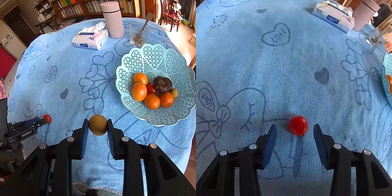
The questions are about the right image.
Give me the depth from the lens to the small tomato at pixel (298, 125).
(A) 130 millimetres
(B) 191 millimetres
A

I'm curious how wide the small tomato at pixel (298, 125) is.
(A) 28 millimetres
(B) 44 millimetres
A

